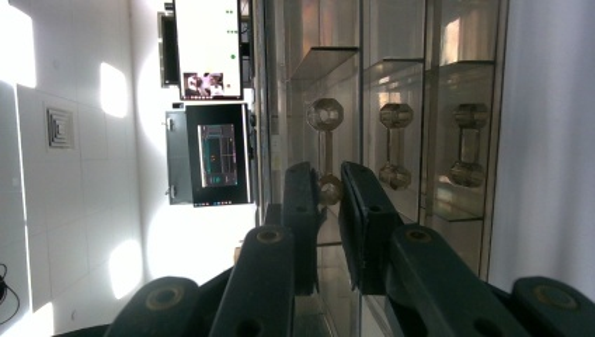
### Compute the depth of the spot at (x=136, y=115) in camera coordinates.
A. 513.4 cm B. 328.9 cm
B.

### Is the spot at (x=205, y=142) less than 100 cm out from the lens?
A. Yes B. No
B.

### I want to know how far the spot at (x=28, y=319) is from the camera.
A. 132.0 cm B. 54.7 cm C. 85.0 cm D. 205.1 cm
D.

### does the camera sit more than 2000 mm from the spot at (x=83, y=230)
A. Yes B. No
A.

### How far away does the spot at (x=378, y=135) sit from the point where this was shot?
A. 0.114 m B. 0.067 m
A.

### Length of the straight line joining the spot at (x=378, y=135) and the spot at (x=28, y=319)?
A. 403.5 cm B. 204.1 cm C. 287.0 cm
C.

